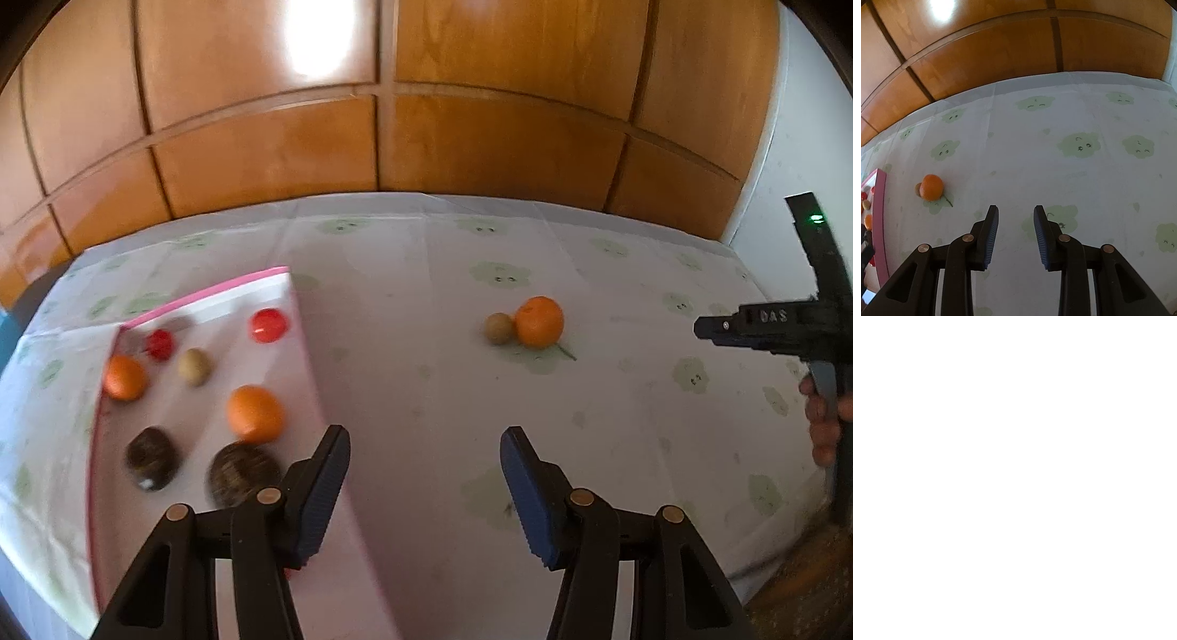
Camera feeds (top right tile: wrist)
The small brown fruit at <917, 190> lies at a distance from the white tablecloth at <1080, 170> of about 25.2 centimeters.
distance from the spot at <1068, 238> to the spot at <950, 92> is roughly 44.1 centimeters
The distance separating the spot at <963, 281> and the spot at <998, 160> is roughly 18.0 centimeters.
The small brown fruit at <917, 190> appears at a camera distance of 20.3 centimeters.
